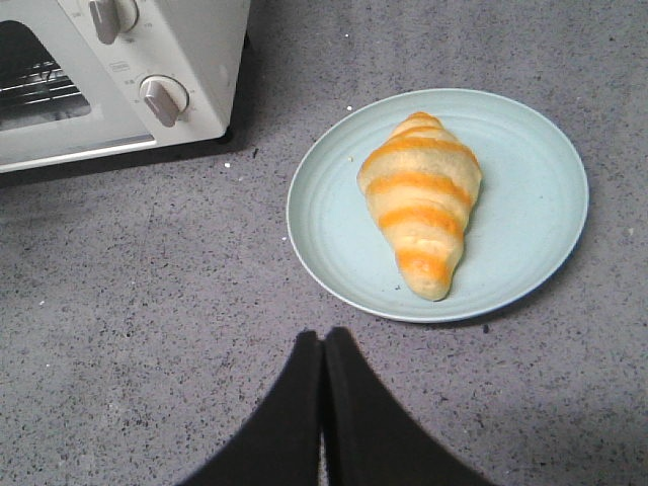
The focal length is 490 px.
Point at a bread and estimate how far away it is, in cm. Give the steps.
Pixel: (419, 181)
Edges: (381, 230), (481, 178)
Span in pixels = √((481 − 381)² + (230 − 178)²) = 113 px
True span ≈ 7.7 cm
Distance = focal length × true span / span in pixels = 490 × 7.7 / 113 = 33.4 cm
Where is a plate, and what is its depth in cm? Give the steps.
Pixel: (528, 218)
Edges: (289, 226), (586, 184)
Span in pixels = √((586 − 289)² + (226 − 184)²) = 300 px
True span ≈ 19.6 cm
Distance = focal length × true span / span in pixels = 490 × 19.6 / 300 = 32.0 cm
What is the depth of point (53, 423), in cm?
33.4
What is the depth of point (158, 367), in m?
0.341
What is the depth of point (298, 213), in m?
0.369
